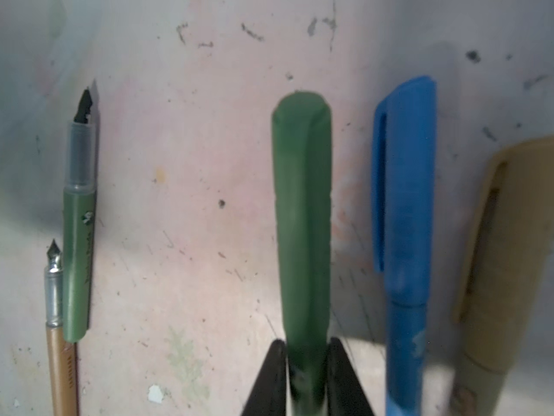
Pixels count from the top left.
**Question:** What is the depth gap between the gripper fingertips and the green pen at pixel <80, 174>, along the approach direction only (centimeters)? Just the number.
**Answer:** 6.1

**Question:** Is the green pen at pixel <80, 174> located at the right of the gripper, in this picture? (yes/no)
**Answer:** no

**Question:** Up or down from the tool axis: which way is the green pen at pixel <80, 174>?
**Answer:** up

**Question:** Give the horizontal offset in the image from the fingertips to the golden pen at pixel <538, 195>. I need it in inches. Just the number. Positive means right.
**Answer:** 2.2

